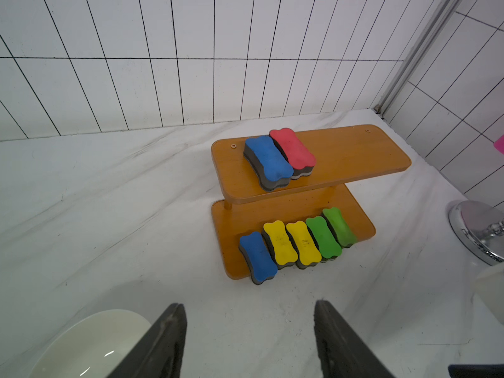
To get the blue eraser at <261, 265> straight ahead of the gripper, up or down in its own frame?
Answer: It's down.
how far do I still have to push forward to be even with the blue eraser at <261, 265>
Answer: 17 cm ahead.
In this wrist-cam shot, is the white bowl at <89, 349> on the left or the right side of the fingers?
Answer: Looks like left.
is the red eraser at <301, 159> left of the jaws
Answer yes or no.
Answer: No
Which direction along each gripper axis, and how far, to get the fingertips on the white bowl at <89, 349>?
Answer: The gripper should go 17 cm to the left, 17 cm down and 7 cm forward.
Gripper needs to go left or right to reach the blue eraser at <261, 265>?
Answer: Right, that's it.
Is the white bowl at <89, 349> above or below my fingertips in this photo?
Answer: In the photo, the white bowl at <89, 349> is below the fingertips.
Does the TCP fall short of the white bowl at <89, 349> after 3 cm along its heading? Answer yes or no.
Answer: Yes
